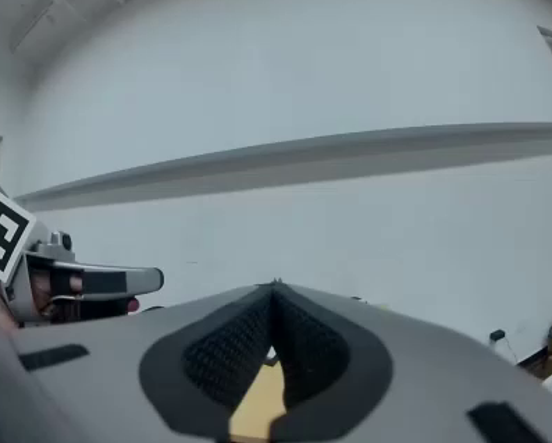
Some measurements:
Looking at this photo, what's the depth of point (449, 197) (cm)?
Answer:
Its depth is about 85.3 cm.
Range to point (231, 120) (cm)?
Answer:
It's roughly 84.7 cm from the lens.
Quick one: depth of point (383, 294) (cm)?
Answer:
I'd say 92.5 cm.
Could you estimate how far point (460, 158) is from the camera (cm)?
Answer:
Estimated at 83.0 cm.
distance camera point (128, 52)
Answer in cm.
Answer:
Somewhere near 97.7 cm.
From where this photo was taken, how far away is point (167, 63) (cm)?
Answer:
91.4 cm or so.
